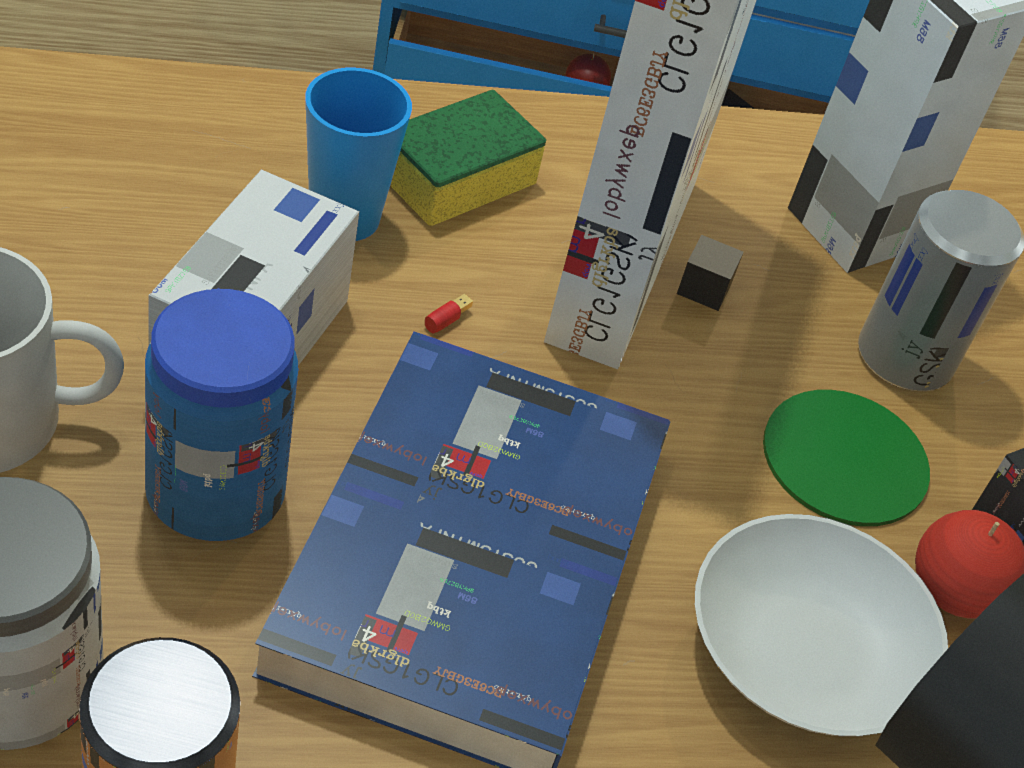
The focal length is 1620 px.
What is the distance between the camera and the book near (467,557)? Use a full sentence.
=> In this image, the depth of the book near (467,557) is roughly 86.2 centimetres.
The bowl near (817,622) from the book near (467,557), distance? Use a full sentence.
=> The segment joining the bowl near (817,622) and the book near (467,557) has a length of 20.4 centimetres.
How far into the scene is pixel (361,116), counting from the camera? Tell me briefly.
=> Pixel (361,116) has a depth from the camera of 103.6 centimetres.
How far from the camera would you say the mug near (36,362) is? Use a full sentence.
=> Measured from the camera, the mug near (36,362) is 84.9 centimetres away.
